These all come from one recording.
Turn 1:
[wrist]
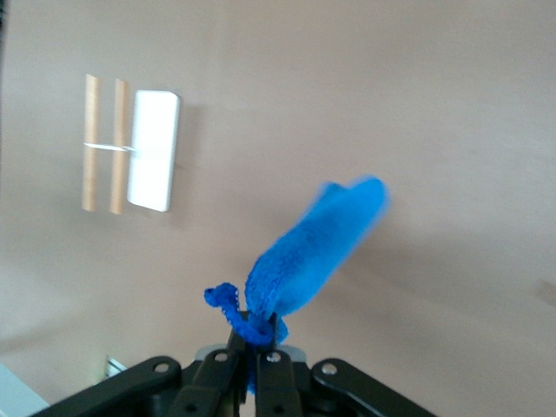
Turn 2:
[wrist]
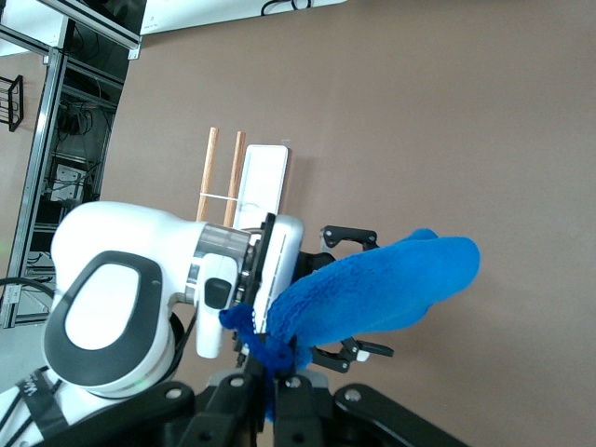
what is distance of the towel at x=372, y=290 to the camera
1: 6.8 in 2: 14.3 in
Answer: 1: 6.8 in
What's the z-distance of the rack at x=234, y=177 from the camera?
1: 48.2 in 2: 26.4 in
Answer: 2: 26.4 in
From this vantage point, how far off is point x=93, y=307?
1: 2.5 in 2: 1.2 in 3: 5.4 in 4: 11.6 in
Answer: 4: 11.6 in
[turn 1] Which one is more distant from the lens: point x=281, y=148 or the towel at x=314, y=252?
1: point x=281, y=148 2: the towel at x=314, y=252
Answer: 1: point x=281, y=148
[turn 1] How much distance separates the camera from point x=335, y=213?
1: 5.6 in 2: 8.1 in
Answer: 2: 8.1 in
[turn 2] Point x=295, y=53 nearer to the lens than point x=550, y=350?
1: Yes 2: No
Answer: 2: No
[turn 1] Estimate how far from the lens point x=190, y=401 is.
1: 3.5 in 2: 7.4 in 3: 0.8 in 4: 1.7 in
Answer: 1: 3.5 in
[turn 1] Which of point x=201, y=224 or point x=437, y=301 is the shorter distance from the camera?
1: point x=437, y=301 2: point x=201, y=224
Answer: 1: point x=437, y=301
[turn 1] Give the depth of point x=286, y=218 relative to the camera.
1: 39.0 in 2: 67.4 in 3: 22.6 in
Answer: 3: 22.6 in
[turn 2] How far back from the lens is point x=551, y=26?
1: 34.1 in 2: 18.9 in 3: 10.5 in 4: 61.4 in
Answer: 2: 18.9 in
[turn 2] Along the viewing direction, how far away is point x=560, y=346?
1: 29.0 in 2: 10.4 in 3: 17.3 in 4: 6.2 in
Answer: 3: 17.3 in
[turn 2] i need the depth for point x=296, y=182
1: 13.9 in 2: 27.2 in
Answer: 2: 27.2 in
